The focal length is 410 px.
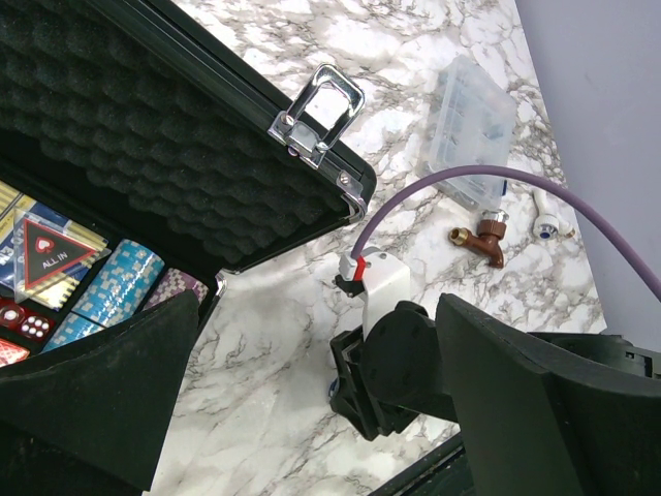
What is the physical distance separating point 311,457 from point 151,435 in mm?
350

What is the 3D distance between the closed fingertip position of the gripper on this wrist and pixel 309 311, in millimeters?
303

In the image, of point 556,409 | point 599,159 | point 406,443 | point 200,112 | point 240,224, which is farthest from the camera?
point 599,159

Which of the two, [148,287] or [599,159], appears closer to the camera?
[148,287]

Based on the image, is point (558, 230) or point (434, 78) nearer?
point (434, 78)

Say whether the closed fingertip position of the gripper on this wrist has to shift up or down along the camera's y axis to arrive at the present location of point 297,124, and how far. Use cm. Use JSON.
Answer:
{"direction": "up", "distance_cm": 7.6}

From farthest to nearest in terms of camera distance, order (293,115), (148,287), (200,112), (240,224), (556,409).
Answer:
(148,287)
(240,224)
(200,112)
(293,115)
(556,409)

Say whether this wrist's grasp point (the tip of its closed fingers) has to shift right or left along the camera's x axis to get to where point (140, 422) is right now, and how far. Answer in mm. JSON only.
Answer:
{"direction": "left", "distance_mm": 46}

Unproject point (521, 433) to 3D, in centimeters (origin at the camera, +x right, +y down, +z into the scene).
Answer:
(3.9, 3.8, 8.4)

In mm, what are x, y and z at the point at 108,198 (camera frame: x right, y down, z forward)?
(-181, -43, 323)

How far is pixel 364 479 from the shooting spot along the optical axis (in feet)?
1.480

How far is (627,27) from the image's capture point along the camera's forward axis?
0.667m

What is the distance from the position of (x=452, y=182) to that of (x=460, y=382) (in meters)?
0.482

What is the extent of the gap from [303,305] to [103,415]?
1.165 feet

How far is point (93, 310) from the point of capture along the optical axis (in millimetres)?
303

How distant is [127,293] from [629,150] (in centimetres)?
80.6

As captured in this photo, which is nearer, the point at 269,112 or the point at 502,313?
the point at 269,112

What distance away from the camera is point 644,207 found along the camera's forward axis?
2.283 ft

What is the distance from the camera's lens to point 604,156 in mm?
730

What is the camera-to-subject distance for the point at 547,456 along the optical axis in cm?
7.4

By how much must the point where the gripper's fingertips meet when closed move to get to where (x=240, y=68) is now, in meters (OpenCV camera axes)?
(-0.035, -0.100, 0.029)

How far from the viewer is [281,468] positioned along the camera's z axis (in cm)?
40.5

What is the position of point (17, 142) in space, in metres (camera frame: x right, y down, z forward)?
(-0.234, -0.082, 0.296)

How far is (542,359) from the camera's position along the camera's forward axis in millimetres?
85

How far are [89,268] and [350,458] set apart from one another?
1.081ft

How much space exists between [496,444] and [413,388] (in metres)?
0.129

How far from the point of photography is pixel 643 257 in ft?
2.344
